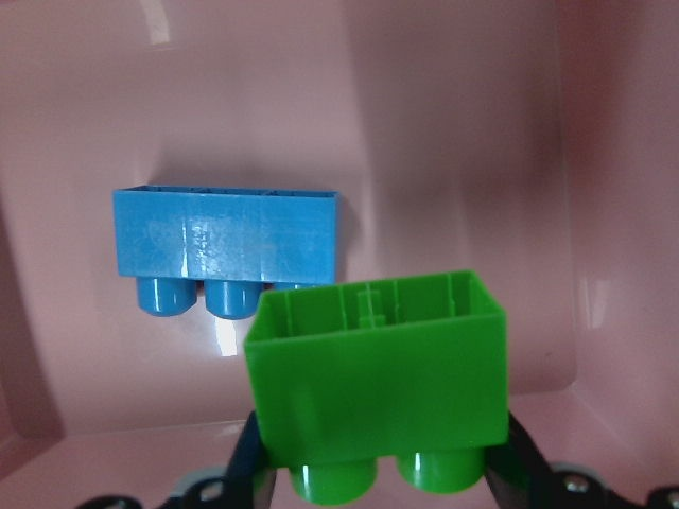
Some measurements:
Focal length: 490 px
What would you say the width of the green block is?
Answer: 0.060 m wide.
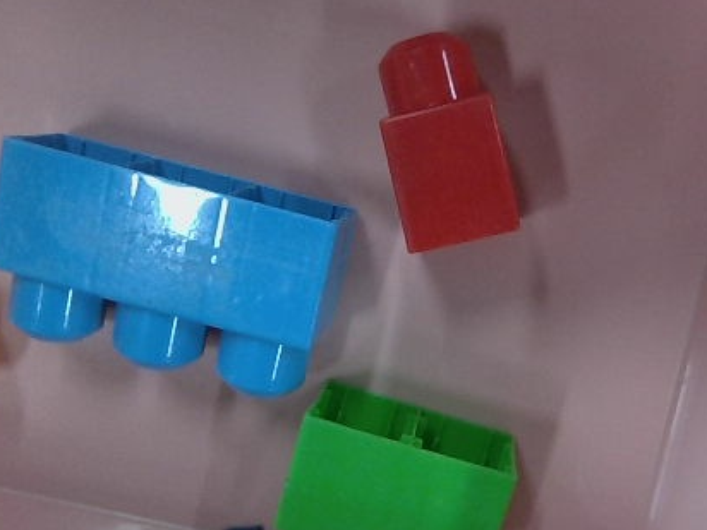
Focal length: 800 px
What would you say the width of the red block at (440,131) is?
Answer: 0.029 m wide.
